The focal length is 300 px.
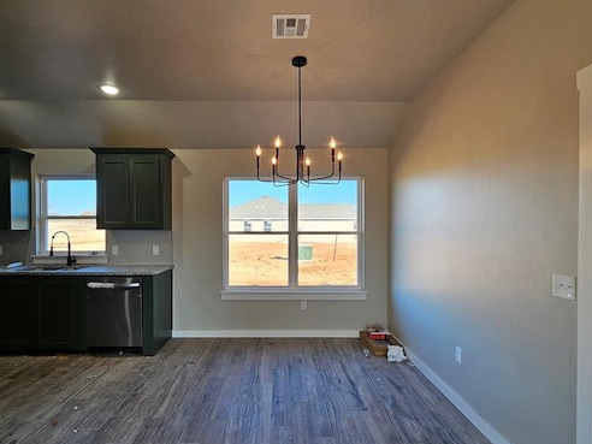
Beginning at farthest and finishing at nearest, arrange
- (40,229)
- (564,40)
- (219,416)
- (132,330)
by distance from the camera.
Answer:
(40,229)
(132,330)
(219,416)
(564,40)

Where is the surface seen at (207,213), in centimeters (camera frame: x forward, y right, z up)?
(410, -123, 10)

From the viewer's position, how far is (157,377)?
290 cm

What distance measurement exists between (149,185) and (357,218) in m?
2.78

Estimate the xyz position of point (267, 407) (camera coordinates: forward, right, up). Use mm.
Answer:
(2441, -241, -1529)

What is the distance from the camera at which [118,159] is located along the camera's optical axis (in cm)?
366

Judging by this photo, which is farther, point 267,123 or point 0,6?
point 267,123

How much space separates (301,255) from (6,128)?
13.3 feet

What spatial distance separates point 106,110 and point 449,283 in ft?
13.1

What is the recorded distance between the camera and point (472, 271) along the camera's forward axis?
7.72ft

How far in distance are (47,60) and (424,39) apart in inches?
118

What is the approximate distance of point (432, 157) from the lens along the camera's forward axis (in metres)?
2.99

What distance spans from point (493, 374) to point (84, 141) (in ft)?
16.2

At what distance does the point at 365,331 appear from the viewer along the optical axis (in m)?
4.02

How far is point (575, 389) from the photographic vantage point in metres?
1.55

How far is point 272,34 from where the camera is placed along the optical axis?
2.19m

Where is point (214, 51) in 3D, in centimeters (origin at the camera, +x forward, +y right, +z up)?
(238, -64, 133)

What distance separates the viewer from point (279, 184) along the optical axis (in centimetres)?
420

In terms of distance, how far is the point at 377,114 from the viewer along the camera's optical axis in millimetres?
3681

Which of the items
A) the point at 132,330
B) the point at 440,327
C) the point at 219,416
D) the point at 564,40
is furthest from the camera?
the point at 132,330

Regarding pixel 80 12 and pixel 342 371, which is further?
pixel 342 371

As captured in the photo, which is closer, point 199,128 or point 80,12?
point 80,12

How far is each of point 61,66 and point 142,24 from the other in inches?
43.9
